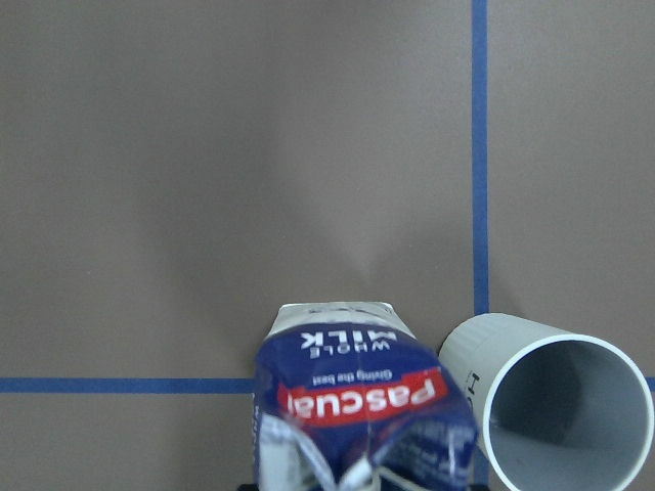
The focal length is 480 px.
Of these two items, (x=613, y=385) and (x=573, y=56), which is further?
(x=573, y=56)

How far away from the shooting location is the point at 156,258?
31.5 cm

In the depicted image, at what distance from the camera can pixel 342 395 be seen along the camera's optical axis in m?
0.160

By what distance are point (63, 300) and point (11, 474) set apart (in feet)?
0.402

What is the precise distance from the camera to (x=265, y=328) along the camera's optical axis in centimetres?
31.7

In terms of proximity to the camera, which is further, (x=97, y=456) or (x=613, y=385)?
(x=97, y=456)

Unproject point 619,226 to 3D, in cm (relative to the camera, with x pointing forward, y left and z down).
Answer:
(32.2, -19.8, -1.5)

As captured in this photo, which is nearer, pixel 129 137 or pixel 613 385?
pixel 613 385

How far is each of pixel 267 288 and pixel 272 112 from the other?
117 millimetres

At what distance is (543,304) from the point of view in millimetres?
322

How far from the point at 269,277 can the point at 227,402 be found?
0.088 m

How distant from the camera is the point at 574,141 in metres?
0.320

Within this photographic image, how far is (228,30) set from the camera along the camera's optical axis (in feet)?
1.028

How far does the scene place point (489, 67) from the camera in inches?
12.52

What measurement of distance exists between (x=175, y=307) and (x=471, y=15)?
0.908 ft

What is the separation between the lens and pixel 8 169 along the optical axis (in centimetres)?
31.2

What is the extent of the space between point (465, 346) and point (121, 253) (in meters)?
0.227

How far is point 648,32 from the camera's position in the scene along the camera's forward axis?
320 mm

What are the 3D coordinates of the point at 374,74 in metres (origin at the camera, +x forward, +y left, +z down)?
(0.316, -0.031, -0.116)

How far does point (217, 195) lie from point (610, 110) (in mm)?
270

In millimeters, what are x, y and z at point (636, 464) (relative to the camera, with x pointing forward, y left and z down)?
(235, -153, 108)
